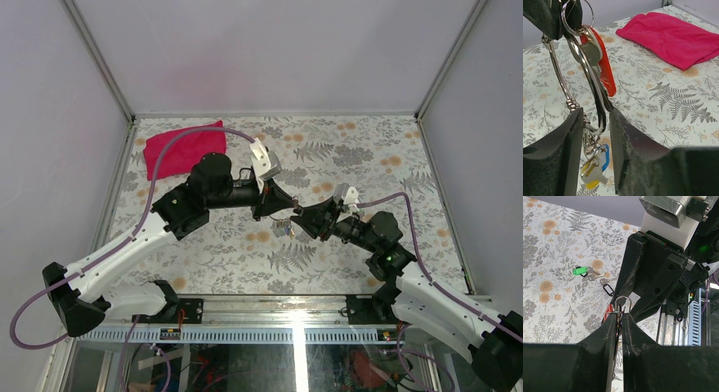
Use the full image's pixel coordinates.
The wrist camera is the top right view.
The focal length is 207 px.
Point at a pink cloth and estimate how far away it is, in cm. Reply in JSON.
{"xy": [677, 36], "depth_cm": 63.8}
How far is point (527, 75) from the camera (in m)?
0.594
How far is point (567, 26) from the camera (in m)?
0.100
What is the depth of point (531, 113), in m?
0.483
